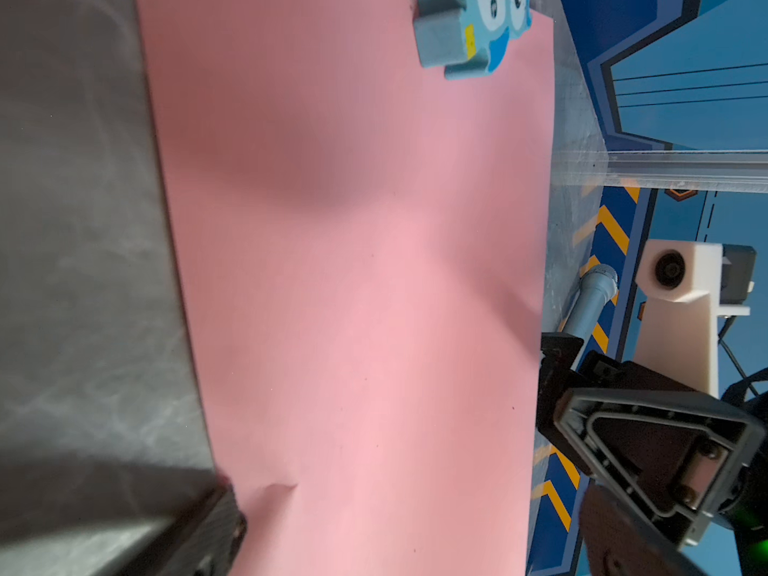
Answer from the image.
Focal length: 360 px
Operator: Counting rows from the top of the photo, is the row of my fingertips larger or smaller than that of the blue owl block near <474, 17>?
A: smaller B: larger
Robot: B
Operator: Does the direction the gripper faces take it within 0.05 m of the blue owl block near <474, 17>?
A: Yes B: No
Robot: B
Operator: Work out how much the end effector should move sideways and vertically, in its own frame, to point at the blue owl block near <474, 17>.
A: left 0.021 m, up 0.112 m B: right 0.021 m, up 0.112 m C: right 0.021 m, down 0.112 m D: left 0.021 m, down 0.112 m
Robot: B
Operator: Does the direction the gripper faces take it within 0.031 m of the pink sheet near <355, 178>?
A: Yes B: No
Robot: B
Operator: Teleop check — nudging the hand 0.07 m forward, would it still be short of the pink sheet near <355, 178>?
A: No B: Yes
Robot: A
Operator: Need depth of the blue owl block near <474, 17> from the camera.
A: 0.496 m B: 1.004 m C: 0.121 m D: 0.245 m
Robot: C
